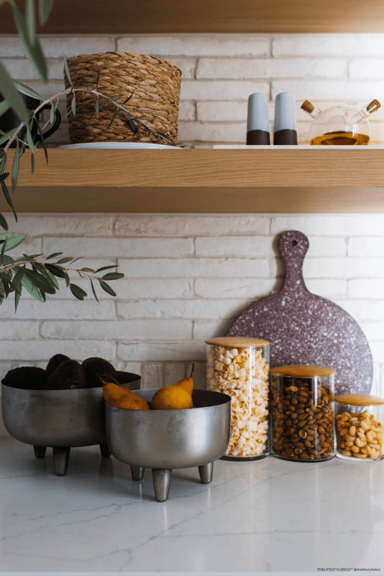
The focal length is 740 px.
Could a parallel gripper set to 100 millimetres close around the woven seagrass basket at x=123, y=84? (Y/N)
N

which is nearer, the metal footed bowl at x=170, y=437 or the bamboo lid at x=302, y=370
The metal footed bowl

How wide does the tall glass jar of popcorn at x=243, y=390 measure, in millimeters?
89 millimetres

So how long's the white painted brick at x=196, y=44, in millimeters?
254 millimetres

